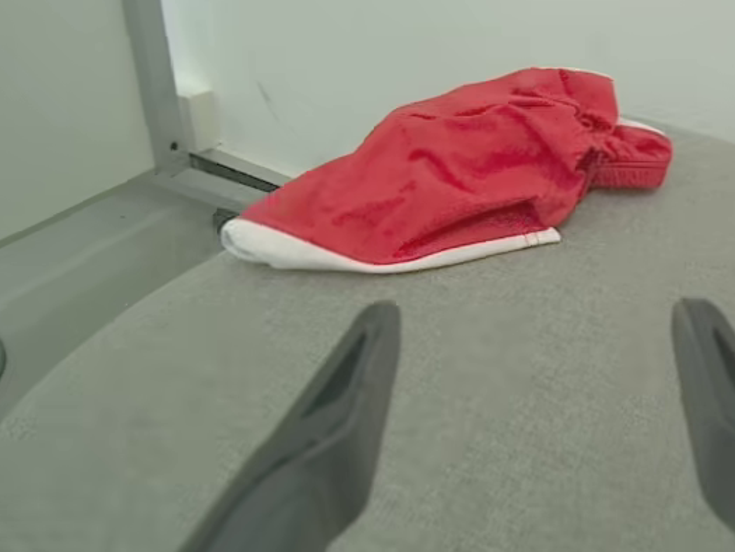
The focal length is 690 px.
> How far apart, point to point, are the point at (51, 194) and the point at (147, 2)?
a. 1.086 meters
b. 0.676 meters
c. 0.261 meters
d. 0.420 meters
c
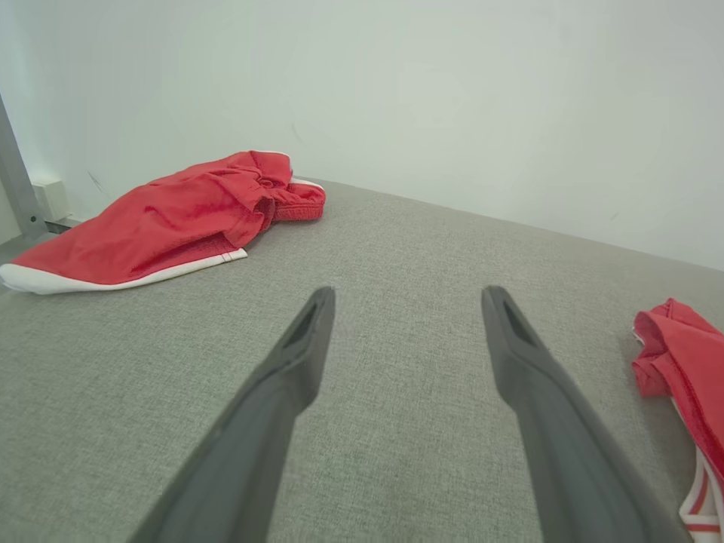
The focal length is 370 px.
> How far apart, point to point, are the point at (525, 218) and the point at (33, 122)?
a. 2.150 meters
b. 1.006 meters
b
